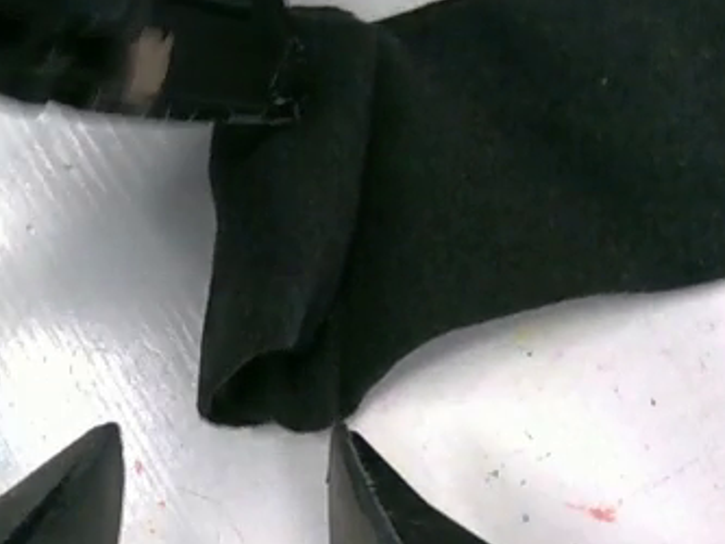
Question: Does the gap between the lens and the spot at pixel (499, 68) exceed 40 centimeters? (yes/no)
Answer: no

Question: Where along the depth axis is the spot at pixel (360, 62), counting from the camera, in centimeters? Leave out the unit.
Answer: 21.8

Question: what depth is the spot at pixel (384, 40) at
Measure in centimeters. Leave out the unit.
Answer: 22.7

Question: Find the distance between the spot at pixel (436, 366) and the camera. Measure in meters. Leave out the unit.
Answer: 0.222

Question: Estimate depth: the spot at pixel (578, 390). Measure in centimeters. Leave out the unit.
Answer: 22.0

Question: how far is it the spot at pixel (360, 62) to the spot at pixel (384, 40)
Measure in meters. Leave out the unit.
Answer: 0.013

